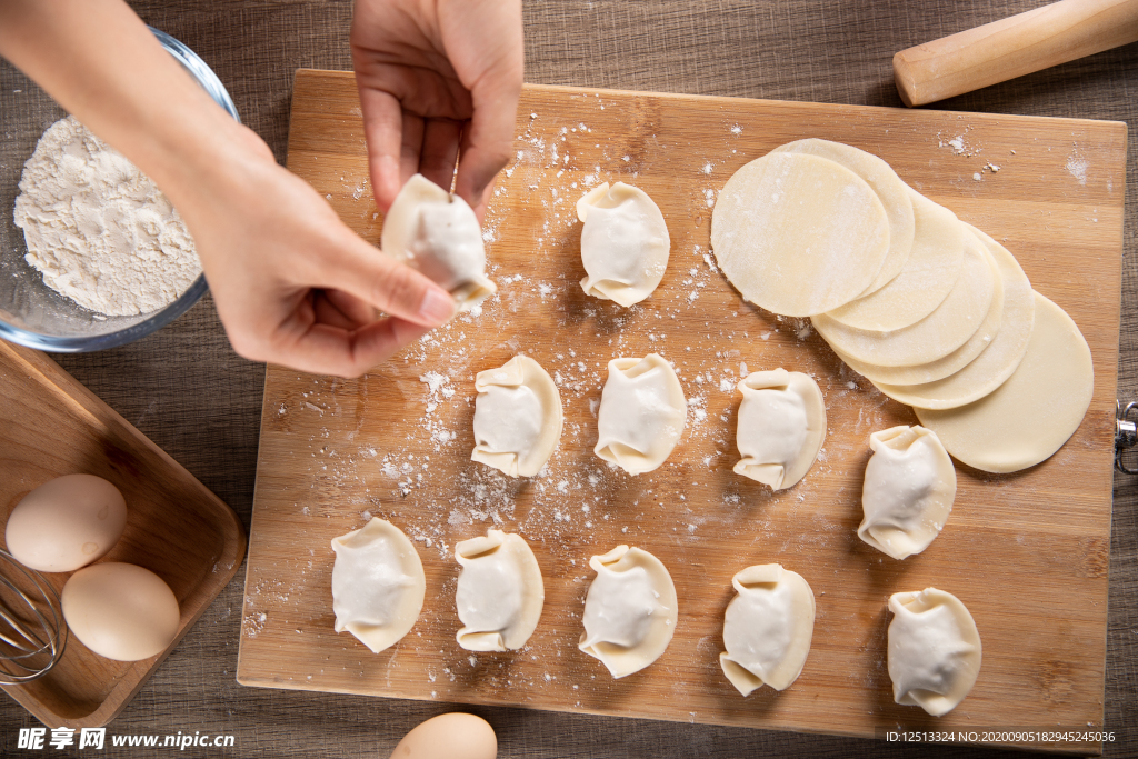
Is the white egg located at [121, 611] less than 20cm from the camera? no
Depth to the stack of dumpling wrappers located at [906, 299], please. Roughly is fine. It's 38cm away.
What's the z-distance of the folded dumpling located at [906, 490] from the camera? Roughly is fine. It's roughly 37cm from the lens.
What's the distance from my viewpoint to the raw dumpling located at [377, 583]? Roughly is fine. Maybe 37cm.
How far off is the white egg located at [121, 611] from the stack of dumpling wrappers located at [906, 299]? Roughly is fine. Around 40cm.
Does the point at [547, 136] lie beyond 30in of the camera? no
